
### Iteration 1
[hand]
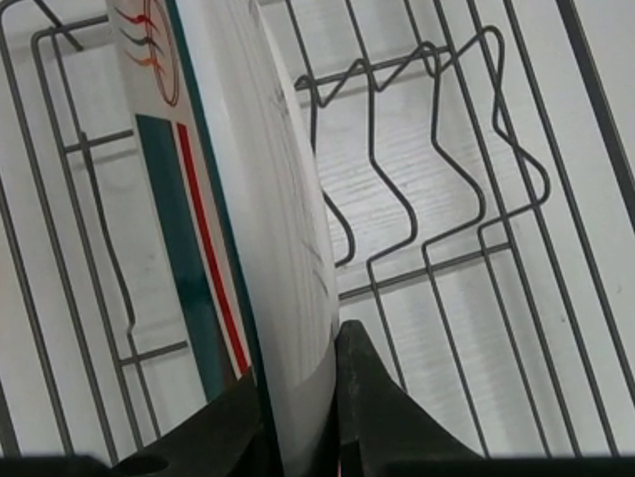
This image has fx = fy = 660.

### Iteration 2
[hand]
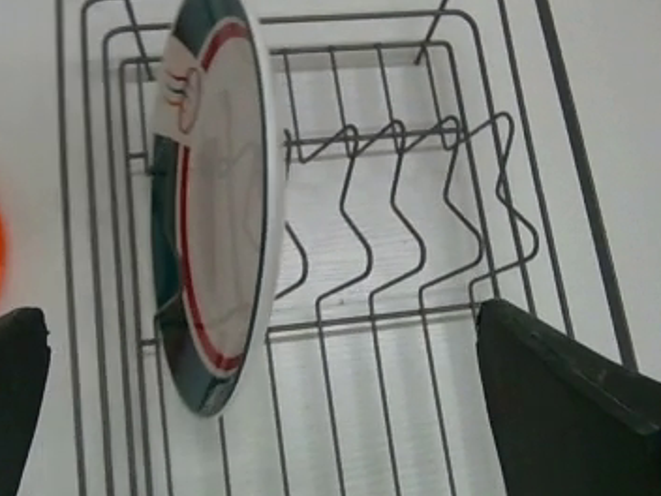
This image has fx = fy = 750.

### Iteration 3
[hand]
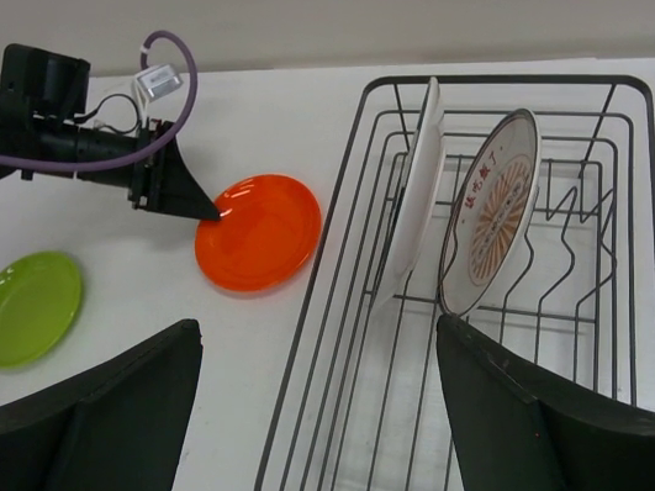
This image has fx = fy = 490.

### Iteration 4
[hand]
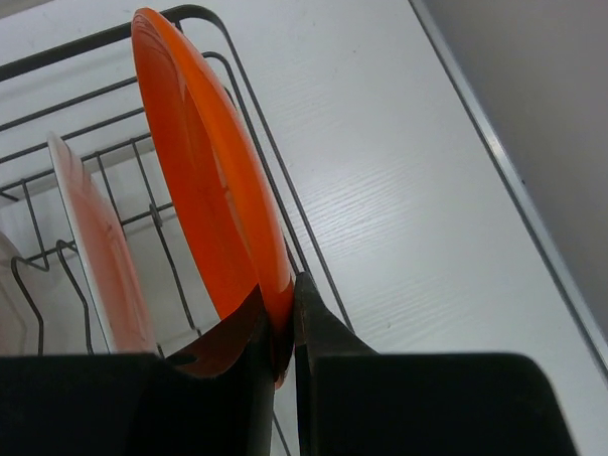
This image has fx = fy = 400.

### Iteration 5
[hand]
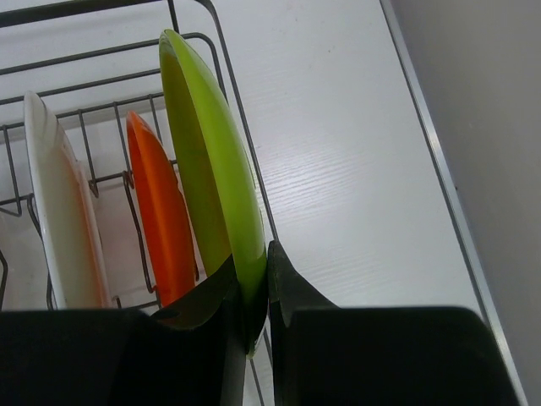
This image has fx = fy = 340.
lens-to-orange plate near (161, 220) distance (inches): 6.2
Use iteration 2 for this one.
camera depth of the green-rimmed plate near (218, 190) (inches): 13.8
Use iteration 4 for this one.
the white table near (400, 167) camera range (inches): 13.3
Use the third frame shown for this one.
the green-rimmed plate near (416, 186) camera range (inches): 12.8
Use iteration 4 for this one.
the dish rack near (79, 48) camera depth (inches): 9.0
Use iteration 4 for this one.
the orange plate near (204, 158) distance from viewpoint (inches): 7.7
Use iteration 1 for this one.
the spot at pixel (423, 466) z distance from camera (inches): 1.3
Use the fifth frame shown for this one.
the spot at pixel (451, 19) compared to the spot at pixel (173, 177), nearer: spot at pixel (173, 177)
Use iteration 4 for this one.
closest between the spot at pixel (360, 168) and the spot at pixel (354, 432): spot at pixel (354, 432)
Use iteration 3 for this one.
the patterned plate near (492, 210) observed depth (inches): 16.4
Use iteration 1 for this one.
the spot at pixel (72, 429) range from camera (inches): 13.4
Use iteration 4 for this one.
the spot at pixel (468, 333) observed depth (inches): 12.5
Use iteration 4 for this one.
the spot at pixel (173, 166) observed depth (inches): 8.3
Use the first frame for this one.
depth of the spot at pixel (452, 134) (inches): 14.3
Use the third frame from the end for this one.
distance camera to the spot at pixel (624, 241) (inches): 17.9
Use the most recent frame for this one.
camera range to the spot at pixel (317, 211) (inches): 12.2
